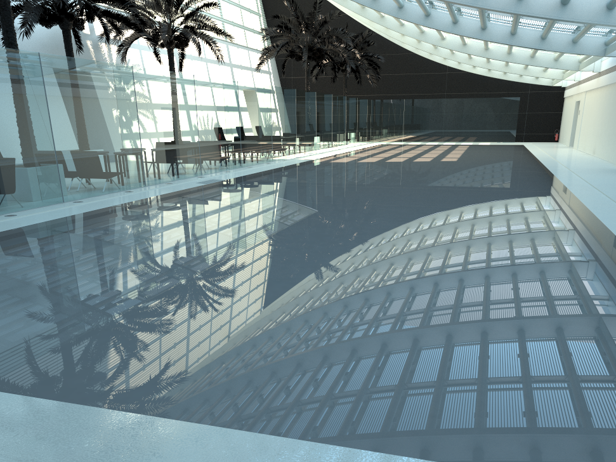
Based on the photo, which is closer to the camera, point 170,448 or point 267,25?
point 170,448

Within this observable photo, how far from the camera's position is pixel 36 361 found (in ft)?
12.2

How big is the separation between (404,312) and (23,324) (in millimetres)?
3125

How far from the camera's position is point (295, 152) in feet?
79.4

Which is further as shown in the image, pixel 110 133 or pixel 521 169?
pixel 521 169

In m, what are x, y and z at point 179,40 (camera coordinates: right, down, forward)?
(-4.82, -7.03, 22.49)

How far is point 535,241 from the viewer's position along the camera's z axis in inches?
290

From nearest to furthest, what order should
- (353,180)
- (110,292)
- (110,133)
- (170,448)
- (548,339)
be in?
(170,448), (548,339), (110,292), (110,133), (353,180)

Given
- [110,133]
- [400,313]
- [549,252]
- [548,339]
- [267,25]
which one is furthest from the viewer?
[267,25]

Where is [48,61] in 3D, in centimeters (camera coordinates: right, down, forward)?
(-474, -304, 1087)

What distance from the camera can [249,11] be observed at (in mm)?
38323

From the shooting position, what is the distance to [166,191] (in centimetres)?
1316

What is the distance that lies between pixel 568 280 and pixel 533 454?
3.39m

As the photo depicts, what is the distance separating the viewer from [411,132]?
37.9 m

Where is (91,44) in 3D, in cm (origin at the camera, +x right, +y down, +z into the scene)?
(-813, -689, 2247)

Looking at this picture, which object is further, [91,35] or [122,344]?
[91,35]

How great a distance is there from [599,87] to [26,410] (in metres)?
25.8

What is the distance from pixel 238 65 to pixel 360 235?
95.8 ft

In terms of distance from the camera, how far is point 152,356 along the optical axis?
12.4 ft

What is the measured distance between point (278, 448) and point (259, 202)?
29.2 ft

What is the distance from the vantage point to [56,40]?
20678mm

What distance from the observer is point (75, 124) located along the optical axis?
1151 centimetres

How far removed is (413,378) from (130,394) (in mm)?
1745
